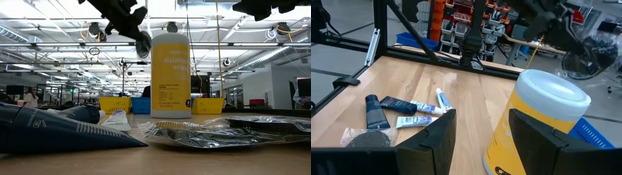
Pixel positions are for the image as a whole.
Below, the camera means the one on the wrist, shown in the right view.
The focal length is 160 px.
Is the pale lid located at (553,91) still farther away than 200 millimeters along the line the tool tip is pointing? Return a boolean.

False

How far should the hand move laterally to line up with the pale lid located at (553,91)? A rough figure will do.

11 centimeters to the right, roughly.

